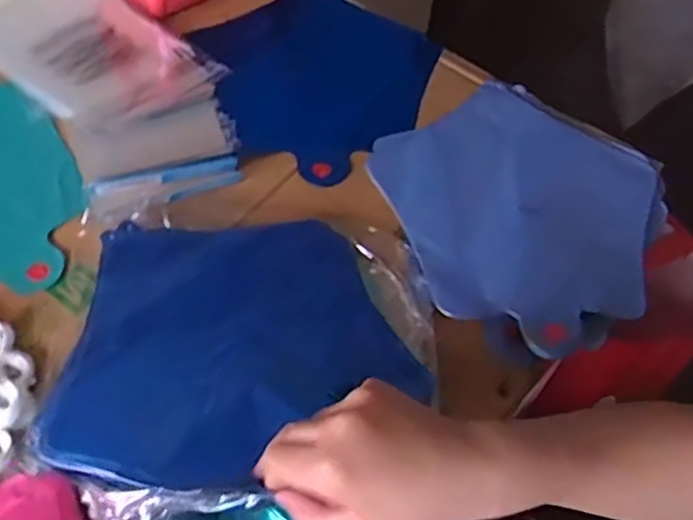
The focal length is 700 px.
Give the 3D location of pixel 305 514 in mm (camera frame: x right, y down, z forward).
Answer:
(-20, 128, 353)

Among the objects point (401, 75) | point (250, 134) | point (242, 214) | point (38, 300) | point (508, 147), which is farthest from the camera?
point (250, 134)

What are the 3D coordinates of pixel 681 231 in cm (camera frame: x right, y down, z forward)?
(40.9, -3.5, 85.9)

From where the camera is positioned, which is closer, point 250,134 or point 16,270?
point 16,270

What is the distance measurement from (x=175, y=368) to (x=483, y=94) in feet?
1.27

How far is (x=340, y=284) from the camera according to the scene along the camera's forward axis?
51.5cm

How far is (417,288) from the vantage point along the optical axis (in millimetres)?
536

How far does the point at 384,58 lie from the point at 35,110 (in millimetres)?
364

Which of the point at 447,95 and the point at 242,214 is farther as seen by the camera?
the point at 447,95

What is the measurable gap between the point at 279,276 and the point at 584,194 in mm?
285

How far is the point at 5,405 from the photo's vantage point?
44.0cm

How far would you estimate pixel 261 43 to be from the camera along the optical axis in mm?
811

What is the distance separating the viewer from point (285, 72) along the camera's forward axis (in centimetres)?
82.9

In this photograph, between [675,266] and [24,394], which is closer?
[24,394]

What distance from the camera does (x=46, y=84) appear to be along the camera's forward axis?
61.3 centimetres

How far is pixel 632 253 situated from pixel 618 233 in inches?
0.82

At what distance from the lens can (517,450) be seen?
368 millimetres

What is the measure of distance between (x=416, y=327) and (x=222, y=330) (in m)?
0.14

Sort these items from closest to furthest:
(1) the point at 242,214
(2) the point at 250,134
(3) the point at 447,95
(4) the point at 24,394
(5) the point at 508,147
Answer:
(4) the point at 24,394
(1) the point at 242,214
(5) the point at 508,147
(3) the point at 447,95
(2) the point at 250,134

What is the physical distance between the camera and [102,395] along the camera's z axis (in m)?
0.44

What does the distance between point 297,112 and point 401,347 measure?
1.495ft

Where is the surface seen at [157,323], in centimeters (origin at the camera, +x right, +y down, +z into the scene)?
(-12.6, 4.2, 46.7)

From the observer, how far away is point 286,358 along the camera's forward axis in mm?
468
